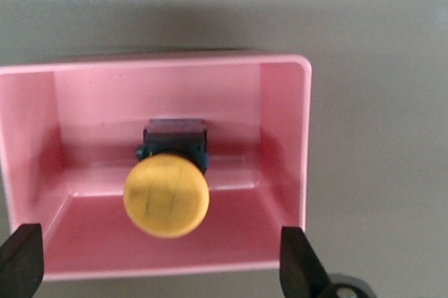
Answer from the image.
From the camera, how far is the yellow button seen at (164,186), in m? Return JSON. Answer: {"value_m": 0.182}
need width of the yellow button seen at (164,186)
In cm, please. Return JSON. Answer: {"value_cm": 3.8}
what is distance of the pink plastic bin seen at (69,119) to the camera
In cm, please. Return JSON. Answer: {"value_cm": 25.4}
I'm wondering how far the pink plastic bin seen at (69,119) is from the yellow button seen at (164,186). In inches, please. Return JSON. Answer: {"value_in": 3.9}
